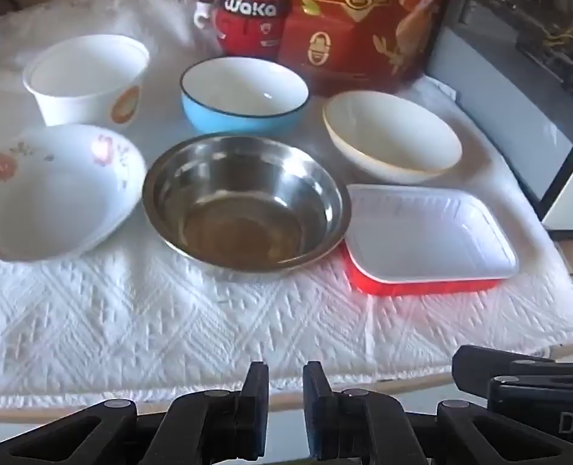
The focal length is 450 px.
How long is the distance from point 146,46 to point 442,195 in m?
0.430

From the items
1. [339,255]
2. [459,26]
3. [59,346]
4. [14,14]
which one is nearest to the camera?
[59,346]

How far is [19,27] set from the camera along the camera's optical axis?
0.497 meters

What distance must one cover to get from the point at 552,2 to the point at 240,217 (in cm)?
44.4

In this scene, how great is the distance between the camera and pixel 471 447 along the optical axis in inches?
2.78

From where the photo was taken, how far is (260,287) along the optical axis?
37.5cm

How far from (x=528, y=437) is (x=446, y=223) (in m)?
0.409

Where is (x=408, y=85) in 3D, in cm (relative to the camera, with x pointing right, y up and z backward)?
(19.1, 23.3, -67.4)

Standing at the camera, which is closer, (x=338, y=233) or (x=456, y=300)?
(x=338, y=233)

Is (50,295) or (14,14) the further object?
(14,14)

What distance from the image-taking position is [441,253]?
1.410ft

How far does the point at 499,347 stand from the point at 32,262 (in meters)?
0.394

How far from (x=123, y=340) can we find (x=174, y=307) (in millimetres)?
50

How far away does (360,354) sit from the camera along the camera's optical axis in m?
0.341

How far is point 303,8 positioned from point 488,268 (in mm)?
387

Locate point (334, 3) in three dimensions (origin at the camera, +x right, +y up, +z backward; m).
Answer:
(0.060, 0.285, -0.515)

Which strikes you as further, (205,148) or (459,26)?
(459,26)

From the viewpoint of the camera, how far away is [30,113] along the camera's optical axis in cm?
48.7

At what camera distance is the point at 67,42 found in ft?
1.560

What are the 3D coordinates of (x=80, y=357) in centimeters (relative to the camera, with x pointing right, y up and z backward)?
(-15.2, -9.1, -30.3)

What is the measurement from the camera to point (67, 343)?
1.012 feet

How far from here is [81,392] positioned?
28.5cm

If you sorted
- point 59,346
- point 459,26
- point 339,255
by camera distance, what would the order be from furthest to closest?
point 459,26 > point 339,255 > point 59,346
